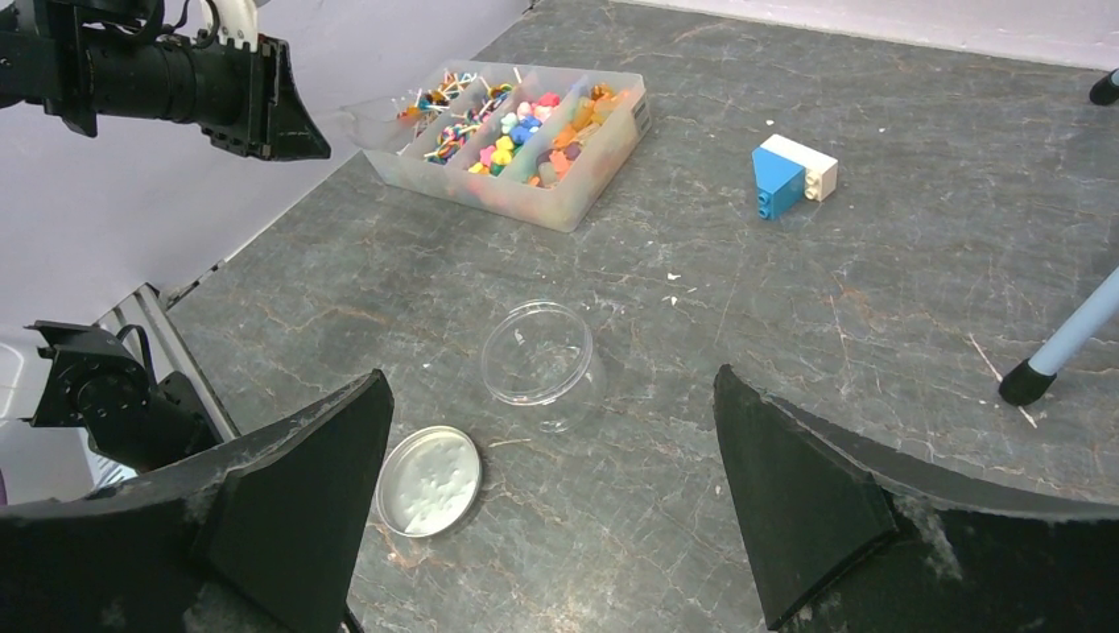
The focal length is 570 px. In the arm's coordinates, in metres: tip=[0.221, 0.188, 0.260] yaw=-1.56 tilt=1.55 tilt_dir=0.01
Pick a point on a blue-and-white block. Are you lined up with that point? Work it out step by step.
Blue-and-white block: at (779, 174)
Going straight down, the gripper lands at: (680, 593)
Gap right in the image: about 0.126 m
Gap up in the image: about 0.299 m
Image right, in the arm's axes = (cos(yaw), sin(yaw)) = (cos(-1.56), sin(-1.56)) = (0.011, -1.000)
Image up, in the arm's axes = (-sin(yaw), cos(yaw)) = (1.000, 0.011)
Move = gap right * image right + gap up * image up = 0.126 * (0.011, -1.000) + 0.299 * (1.000, 0.011) = (0.300, -0.123) m
Target = tip + move = (0.221, 0.188) + (0.300, -0.123) = (0.521, 0.065) m
Length of the move = sqrt(0.300^2 + (-0.123)^2) = 0.324 m
Lined up (within 0.02 m)? 0.324 >= 0.02, so no
